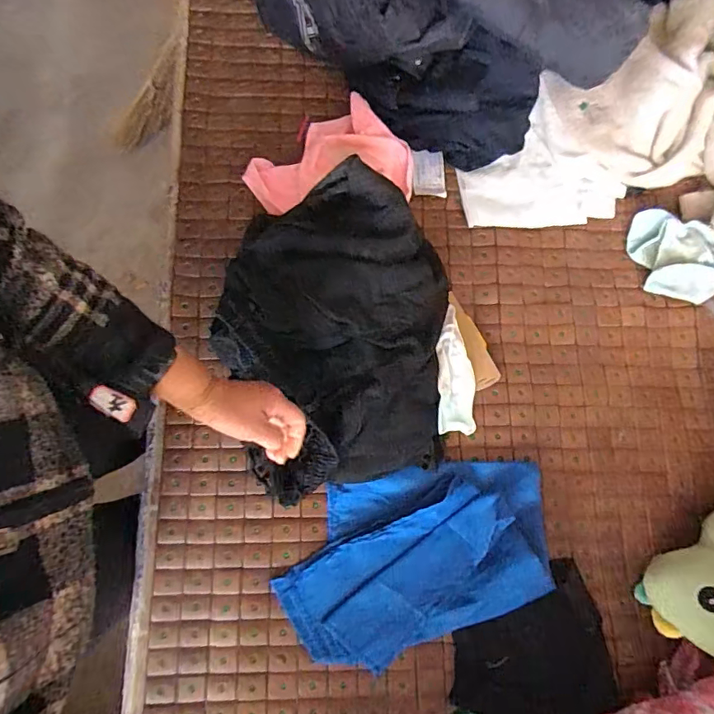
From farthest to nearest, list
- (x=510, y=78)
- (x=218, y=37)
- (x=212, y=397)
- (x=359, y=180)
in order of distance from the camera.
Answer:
(x=218, y=37)
(x=510, y=78)
(x=359, y=180)
(x=212, y=397)

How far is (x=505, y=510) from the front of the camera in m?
0.67

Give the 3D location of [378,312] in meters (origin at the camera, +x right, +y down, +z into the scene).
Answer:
(0.028, -0.058, 0.641)

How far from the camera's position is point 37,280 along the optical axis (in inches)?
15.43

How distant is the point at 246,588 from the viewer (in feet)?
2.13

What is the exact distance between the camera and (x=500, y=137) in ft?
2.50

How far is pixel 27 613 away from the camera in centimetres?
28.7

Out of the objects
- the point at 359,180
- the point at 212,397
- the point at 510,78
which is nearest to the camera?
the point at 212,397

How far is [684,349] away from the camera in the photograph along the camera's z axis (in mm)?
763

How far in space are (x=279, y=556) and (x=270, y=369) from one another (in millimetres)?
254

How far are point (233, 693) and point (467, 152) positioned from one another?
0.83 metres

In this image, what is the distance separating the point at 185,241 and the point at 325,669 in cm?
63.2

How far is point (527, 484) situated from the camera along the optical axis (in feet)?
2.23

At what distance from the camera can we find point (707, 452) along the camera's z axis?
0.73m

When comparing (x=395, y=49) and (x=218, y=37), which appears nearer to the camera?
(x=395, y=49)

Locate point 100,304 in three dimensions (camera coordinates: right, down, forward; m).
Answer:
(-0.221, -0.045, 0.427)

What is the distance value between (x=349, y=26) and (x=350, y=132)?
0.14 meters

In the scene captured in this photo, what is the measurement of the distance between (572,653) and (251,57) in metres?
1.02

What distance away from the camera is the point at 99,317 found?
0.42 meters

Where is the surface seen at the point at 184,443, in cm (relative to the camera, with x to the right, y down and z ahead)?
(-23.9, 12.0, 68.6)

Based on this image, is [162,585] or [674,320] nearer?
[162,585]

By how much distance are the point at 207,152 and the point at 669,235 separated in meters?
0.73

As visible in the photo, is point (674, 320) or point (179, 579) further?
point (674, 320)
